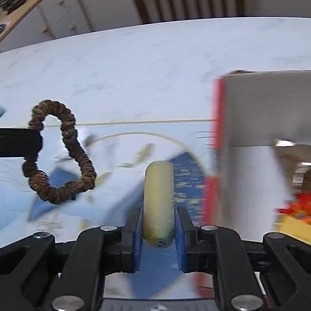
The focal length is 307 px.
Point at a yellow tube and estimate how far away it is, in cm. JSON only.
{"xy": [158, 199], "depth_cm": 14.5}
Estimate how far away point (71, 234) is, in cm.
35.0
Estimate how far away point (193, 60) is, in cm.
51.6
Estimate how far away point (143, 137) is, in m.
0.428
